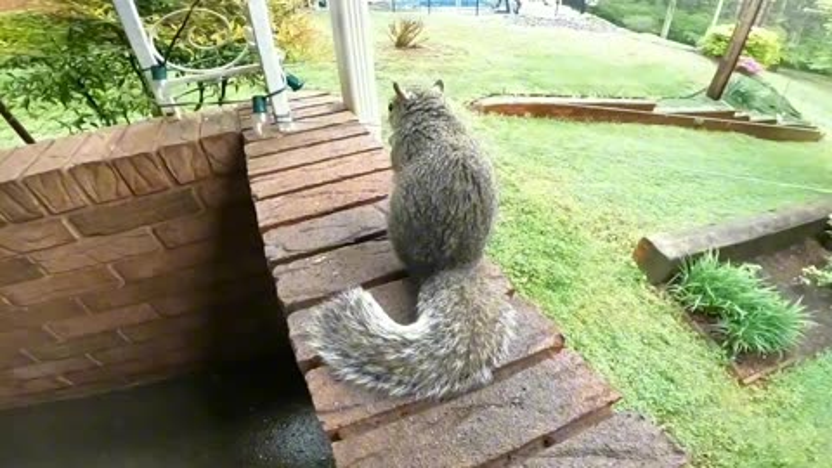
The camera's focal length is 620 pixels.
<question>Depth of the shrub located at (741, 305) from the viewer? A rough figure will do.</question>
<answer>1.9 m</answer>
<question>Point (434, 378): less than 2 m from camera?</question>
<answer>Yes</answer>
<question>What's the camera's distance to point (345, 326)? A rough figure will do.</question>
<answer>0.9 m</answer>
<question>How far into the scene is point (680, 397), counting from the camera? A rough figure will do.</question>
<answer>1.6 m</answer>
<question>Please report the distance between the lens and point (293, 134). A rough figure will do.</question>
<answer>1.5 m</answer>
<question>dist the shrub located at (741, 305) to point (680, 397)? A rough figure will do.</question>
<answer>0.5 m</answer>
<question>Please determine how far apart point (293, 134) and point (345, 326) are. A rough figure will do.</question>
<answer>0.7 m</answer>
